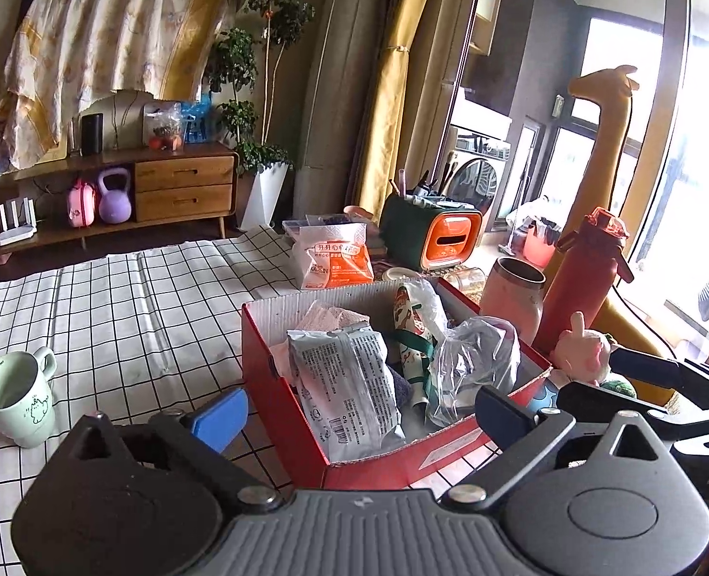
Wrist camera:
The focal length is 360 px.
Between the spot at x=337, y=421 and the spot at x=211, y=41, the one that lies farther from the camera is the spot at x=211, y=41.
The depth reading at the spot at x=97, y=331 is 421 millimetres.
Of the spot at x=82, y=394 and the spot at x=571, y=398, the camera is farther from the spot at x=82, y=394.
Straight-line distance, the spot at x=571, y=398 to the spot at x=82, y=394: 472 millimetres.
